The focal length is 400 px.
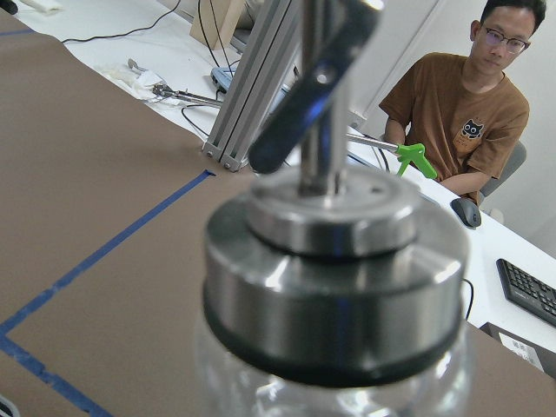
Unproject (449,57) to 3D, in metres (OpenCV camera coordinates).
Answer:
(0.639, -0.561, 1.505)

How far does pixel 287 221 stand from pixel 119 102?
575 mm

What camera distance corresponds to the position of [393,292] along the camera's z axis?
152 millimetres

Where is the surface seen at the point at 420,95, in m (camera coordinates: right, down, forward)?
(0.546, -0.429, 1.548)

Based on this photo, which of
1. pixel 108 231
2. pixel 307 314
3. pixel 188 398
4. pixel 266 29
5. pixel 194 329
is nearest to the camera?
pixel 307 314

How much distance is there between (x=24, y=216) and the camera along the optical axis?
16.45 inches

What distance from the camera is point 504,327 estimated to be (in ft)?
2.748

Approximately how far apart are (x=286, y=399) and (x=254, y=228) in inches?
3.81

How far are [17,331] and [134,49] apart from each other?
86.2cm

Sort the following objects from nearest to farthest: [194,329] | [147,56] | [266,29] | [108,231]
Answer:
[194,329]
[108,231]
[266,29]
[147,56]

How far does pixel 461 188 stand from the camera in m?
1.495

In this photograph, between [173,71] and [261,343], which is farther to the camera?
[173,71]

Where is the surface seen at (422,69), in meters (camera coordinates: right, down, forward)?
(0.548, -0.528, 1.533)

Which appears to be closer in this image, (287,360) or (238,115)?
(287,360)

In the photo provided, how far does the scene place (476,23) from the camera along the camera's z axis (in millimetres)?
1364

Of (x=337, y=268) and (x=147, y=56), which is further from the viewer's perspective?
(x=147, y=56)

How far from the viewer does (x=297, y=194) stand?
17.6cm

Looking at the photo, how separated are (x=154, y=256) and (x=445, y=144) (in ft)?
4.438

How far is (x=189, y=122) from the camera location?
0.881 meters

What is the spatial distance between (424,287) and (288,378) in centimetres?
6.7

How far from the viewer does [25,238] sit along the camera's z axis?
400mm

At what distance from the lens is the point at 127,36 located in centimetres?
105.3

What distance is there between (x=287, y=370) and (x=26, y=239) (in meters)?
0.358
